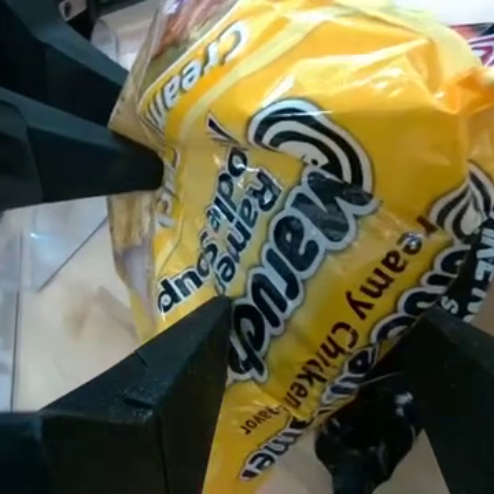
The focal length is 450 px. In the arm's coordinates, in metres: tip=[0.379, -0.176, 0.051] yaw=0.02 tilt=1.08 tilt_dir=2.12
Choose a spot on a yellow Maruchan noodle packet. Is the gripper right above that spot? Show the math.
Yellow Maruchan noodle packet: at (319, 109)
Where the gripper would land: (324, 324)
Error right in the image ≈ 0.030 m
Error up in the image ≈ 0.022 m
Image right, in the arm's axes = (cos(yaw), sin(yaw)) = (cos(0.02), sin(0.02)) = (1.000, 0.020)
Image up, in the arm's axes = (-sin(yaw), cos(yaw)) = (-0.020, 1.000)
Move = error right * image right + error up * image up = 0.030 * (1.000, 0.020) + 0.022 * (-0.020, 1.000) = (0.030, 0.023) m
Goal = tip + move = (0.379, -0.176) + (0.030, 0.023) = (0.409, -0.153) m
Distance to move = sqrt(0.030^2 + 0.023^2) = 0.038 m
Lined up (within 0.02 m)? 0.038 >= 0.02, so no
